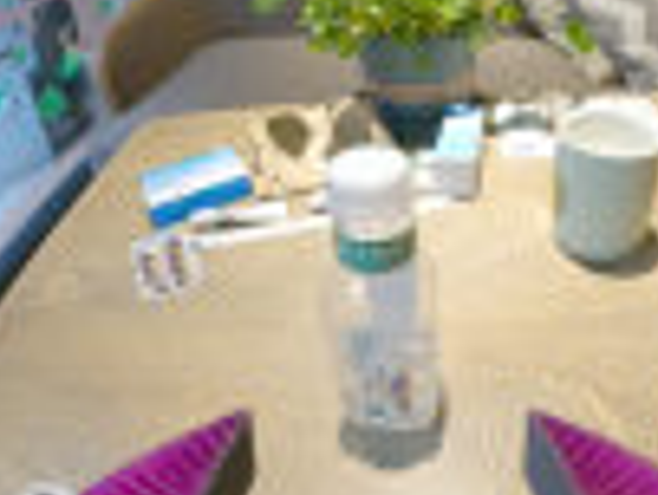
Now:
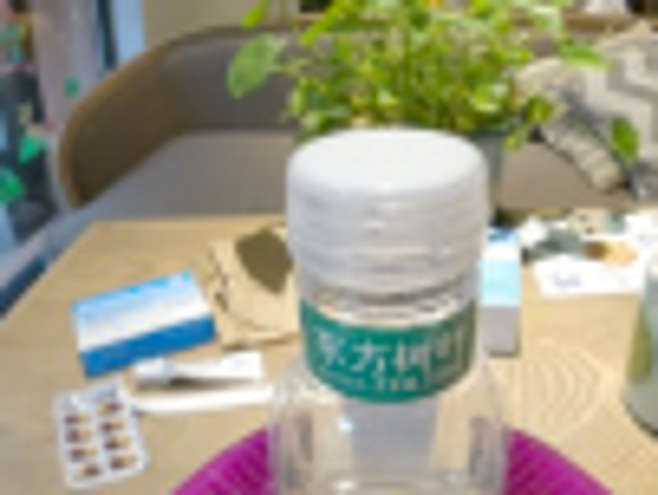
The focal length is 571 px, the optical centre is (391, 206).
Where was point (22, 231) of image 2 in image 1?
[59, 146]
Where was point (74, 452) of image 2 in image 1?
[147, 279]
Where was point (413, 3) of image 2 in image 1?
out of view
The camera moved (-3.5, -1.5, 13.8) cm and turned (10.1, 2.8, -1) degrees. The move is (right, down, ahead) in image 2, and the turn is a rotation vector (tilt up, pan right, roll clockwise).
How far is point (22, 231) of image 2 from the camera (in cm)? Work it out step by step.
In image 1: (59, 146)
Lens distortion: too large to triangulate
Estimated depth ≈ 119.2 cm
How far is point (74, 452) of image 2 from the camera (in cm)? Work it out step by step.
In image 1: (147, 279)
Lens distortion: too large to triangulate
Estimated depth ≈ 28.4 cm
